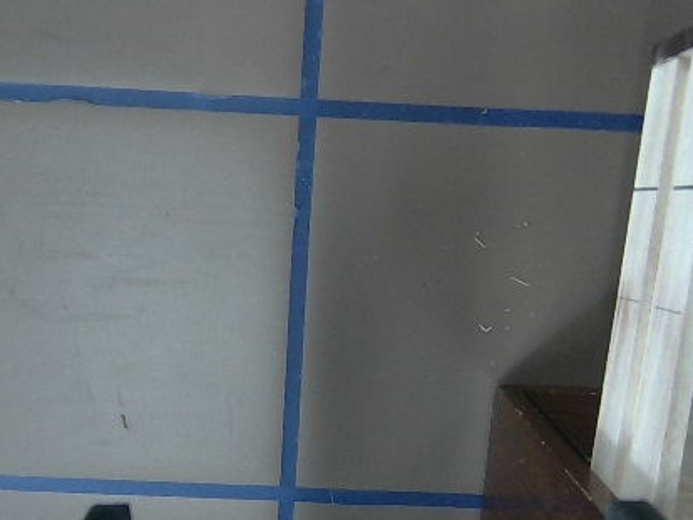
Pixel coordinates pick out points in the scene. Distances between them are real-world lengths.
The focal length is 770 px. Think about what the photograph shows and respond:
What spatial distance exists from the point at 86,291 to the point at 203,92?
137mm

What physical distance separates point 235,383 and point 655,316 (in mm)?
246

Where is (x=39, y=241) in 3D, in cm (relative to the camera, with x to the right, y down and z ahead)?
(-18.1, -1.1, 44.9)

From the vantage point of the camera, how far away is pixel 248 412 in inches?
18.52

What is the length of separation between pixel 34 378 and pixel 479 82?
1.042 feet

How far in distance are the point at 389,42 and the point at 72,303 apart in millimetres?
240

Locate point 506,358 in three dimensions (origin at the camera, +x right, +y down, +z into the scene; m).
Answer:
(0.098, 0.061, 0.478)

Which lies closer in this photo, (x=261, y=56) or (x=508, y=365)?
(x=261, y=56)

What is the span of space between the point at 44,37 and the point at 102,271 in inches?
5.36

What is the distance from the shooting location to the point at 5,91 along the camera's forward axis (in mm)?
433

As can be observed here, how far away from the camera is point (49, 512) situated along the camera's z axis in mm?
470

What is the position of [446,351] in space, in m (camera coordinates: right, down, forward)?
(0.061, 0.057, 0.476)

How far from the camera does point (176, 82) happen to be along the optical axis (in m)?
0.44

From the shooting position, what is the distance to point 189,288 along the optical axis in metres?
0.46

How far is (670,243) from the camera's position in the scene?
32.5cm

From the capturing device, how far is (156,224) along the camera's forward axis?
0.45 meters

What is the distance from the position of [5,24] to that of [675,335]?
0.38 meters

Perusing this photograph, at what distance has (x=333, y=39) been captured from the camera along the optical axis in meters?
0.44

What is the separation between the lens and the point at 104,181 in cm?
44.8
